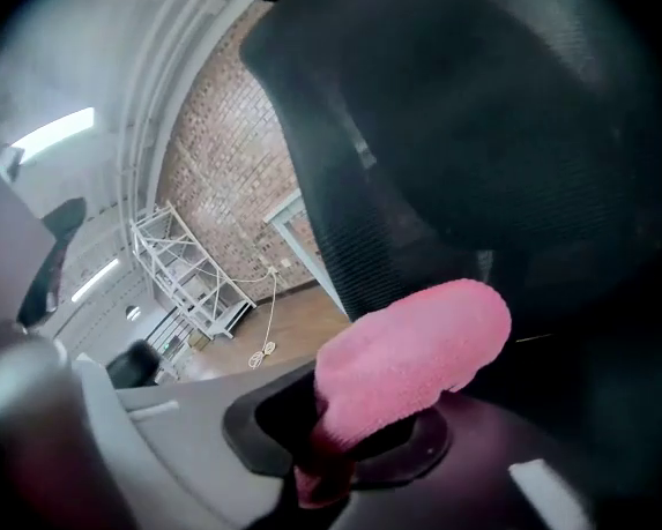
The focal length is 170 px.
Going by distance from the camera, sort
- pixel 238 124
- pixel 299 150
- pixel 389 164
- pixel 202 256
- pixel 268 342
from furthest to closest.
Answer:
pixel 202 256 → pixel 268 342 → pixel 238 124 → pixel 299 150 → pixel 389 164

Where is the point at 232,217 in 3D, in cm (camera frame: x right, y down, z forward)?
(-96.6, -46.7, 157.4)

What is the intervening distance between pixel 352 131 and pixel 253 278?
2163mm

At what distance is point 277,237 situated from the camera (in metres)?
1.525

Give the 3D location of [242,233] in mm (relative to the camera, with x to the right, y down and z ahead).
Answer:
(-897, -317, 1653)

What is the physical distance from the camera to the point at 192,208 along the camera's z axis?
170.7 centimetres

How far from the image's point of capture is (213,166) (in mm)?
1311

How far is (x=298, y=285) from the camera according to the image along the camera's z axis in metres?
1.801

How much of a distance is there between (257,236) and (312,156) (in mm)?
1654

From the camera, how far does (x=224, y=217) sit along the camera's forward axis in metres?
1.614

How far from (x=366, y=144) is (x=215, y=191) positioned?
1.893m

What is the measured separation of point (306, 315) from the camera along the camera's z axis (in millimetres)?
1416

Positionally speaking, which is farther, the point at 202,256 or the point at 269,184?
the point at 202,256

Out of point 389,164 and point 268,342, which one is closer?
point 389,164

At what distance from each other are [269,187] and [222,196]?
597 mm

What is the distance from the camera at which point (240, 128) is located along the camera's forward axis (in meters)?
1.049

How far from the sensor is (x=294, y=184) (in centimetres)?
119.5

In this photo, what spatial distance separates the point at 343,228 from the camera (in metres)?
0.113

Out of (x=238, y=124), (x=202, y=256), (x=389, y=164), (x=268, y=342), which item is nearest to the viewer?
(x=389, y=164)

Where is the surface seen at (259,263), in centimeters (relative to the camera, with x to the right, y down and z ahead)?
(-77.4, -1.5, 181.6)

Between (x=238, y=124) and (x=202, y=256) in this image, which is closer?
(x=238, y=124)

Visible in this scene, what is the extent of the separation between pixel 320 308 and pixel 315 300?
14.6 centimetres

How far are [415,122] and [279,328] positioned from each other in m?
1.664
